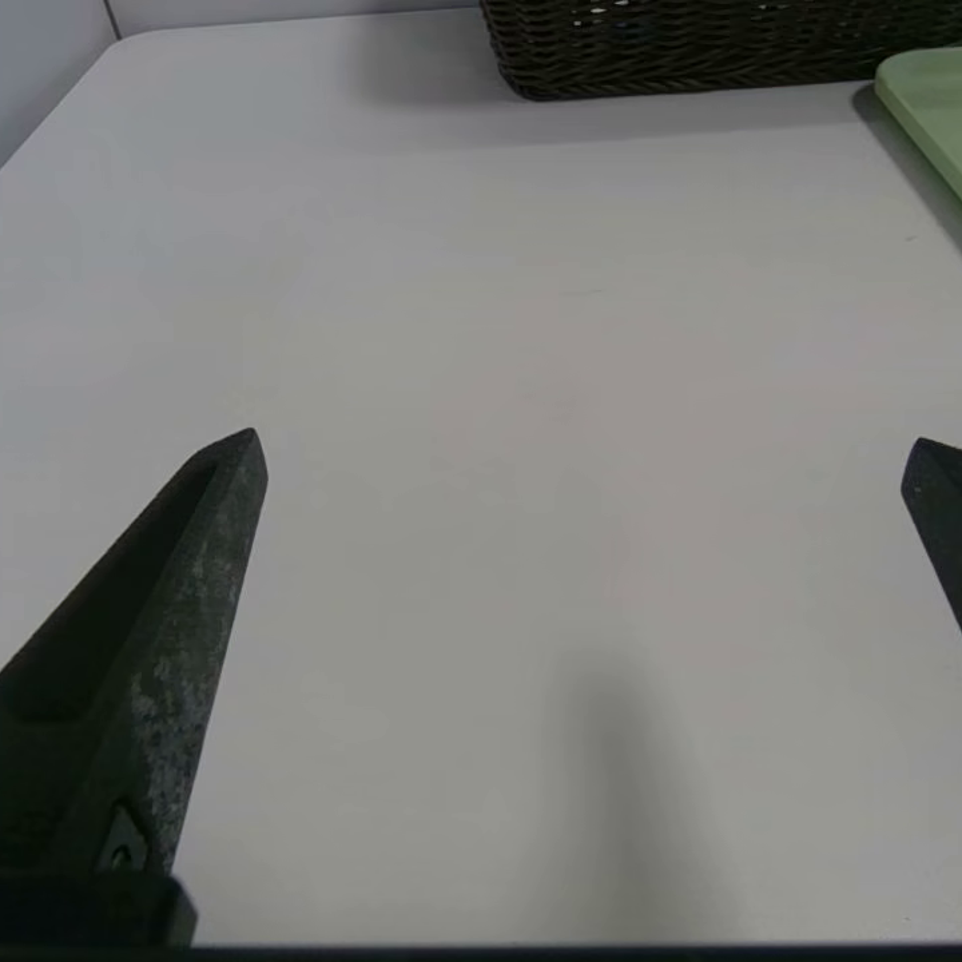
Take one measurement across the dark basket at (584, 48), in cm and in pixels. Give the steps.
Physical size ~ 20.1 cm
Opposite edges: (495, 50), (906, 50)
Apparent size = 906 - 495 = 411 px
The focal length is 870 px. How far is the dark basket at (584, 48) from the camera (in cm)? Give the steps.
Depth = focal length * physical size / apparent size = 870 * 20.1 / 411 = 42.5 cm
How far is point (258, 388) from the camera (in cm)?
28.2
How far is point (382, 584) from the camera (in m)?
0.222
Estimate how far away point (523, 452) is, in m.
0.253
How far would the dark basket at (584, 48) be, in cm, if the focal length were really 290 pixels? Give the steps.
Depth = focal length * physical size / apparent size = 290 * 20.1 / 411 = 14.2 cm
